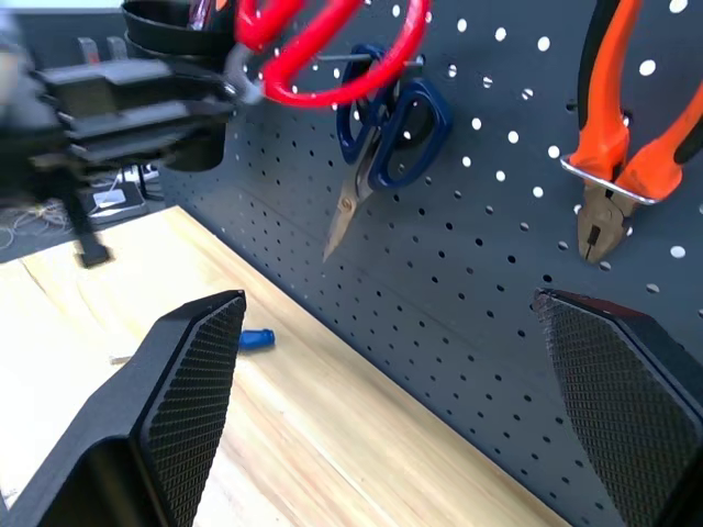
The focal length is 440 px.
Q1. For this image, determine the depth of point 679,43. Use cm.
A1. about 16.7 cm

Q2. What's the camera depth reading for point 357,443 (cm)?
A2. about 36.5 cm

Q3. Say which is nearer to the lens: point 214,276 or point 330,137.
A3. point 330,137

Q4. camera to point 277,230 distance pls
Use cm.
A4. about 47.1 cm

